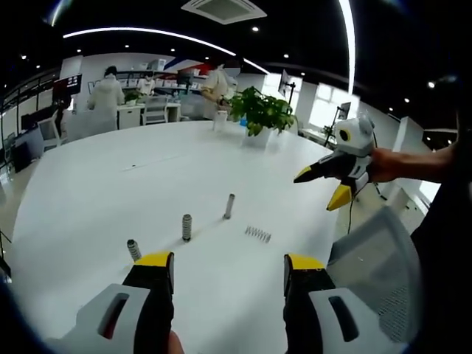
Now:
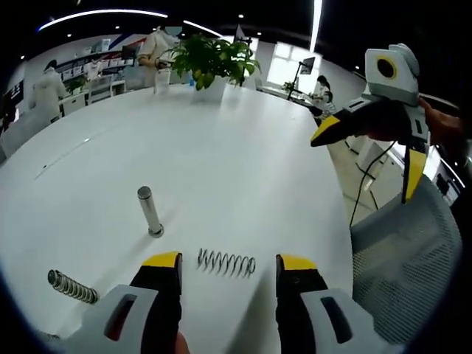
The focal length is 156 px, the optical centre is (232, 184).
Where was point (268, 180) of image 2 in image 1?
[287, 205]
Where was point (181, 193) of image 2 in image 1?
[239, 202]
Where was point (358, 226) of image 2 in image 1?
[338, 242]
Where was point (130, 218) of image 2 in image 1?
[213, 208]
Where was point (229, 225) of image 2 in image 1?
[262, 220]
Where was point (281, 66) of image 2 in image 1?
[322, 108]
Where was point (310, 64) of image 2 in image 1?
[346, 109]
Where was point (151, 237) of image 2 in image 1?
[224, 217]
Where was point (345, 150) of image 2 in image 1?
[375, 197]
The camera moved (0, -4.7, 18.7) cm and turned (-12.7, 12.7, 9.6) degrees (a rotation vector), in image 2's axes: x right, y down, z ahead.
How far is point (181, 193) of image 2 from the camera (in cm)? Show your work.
Same point in image 1: (239, 202)
Lens distortion: small
Without the rotation = (239, 202) rotated by (12.7, -12.7, -9.6) degrees = (204, 169)
Parallax in y = 169 - 193 = -24 px
Pixels from centre = 169 - 184 = -15 px
Depth = (focal length * move down - pixels from centre * move ahead) / parallax = (156 * (-4.7) - (-15) * 18.7) / (-24) = (-733.2 - (-280.5)) / (-24) = -452.7 / (-24) = 18.9 cm
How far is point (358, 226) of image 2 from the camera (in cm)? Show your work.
Same point in image 1: (338, 242)
Lens distortion: too large to triangulate
Depth by eye ~ 18.4 cm
